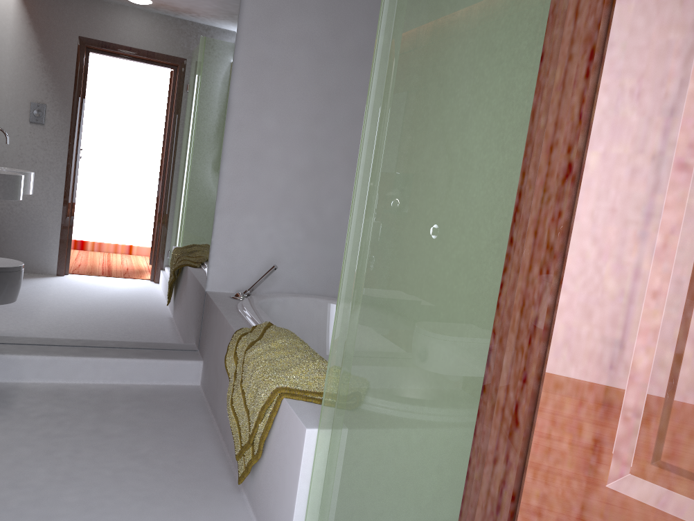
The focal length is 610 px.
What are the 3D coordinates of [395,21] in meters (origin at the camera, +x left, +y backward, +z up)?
(-0.12, -1.48, 0.58)

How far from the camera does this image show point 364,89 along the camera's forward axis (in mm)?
3379

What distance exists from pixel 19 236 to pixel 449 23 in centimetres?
241

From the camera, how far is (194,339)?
3236 millimetres

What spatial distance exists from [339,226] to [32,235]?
5.06 feet

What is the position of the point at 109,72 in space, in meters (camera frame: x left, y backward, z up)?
(1.12, -2.89, 0.88)

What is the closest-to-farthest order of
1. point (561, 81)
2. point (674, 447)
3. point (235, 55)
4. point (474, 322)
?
1. point (674, 447)
2. point (561, 81)
3. point (474, 322)
4. point (235, 55)

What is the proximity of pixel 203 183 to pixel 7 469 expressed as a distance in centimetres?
158

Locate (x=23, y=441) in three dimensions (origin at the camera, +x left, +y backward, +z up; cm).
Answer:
(119, -226, -67)

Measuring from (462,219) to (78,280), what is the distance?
240cm

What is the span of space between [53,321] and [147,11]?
1.55 meters

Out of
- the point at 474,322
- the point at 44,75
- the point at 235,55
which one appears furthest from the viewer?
the point at 235,55

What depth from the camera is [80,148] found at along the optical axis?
9.50ft

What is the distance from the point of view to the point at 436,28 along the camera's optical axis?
50.7 inches

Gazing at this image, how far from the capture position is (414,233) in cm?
129

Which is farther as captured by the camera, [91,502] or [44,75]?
[44,75]

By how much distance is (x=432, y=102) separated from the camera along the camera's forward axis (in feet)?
4.17

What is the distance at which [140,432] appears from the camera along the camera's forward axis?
2477 mm

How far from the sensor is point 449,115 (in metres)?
1.20

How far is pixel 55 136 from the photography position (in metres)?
2.85

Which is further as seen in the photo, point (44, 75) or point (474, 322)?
point (44, 75)

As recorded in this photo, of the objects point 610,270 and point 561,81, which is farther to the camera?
point 561,81

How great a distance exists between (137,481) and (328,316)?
4.72 ft
